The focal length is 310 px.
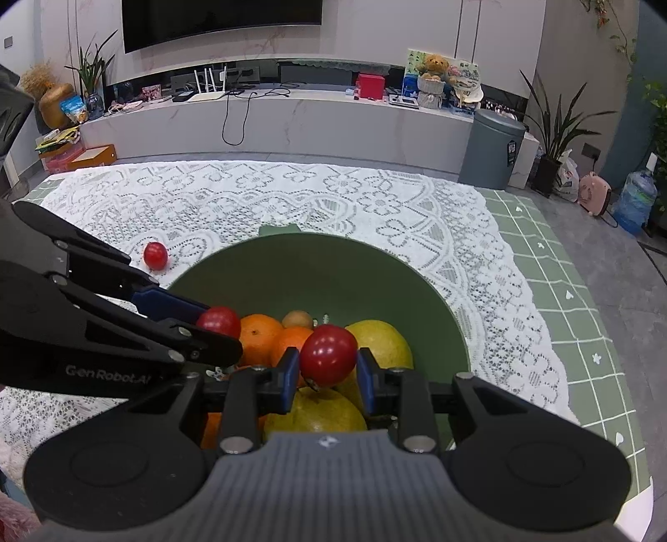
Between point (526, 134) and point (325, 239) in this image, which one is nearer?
point (325, 239)

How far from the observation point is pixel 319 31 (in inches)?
49.32

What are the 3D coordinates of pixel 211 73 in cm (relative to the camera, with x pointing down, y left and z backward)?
(-117.9, 66.3, -139.6)

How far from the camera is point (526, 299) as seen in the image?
311 mm

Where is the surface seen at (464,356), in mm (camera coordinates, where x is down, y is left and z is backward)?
(44, -79, -167)

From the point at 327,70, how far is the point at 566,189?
156.9cm

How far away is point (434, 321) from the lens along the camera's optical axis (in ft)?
0.66

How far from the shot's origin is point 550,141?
51.98 inches

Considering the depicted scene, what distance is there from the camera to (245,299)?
24.5 centimetres

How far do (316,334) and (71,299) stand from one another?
0.366 feet

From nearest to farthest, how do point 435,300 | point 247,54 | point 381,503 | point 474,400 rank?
point 381,503 → point 474,400 → point 435,300 → point 247,54

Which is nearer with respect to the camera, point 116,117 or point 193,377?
point 193,377

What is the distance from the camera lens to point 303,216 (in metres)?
0.40

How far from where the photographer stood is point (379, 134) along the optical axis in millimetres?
1418

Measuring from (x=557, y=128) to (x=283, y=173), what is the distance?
1.68 metres

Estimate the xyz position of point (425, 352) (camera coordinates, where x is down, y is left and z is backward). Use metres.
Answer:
(0.048, -0.065, -0.201)

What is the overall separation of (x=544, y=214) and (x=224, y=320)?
65.72 inches

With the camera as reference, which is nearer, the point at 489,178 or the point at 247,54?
the point at 489,178

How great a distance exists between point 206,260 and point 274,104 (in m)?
1.44

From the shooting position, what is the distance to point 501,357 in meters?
0.26

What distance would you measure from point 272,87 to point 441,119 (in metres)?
0.94

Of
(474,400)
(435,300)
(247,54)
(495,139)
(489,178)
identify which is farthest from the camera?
(247,54)

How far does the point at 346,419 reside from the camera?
16.0 cm
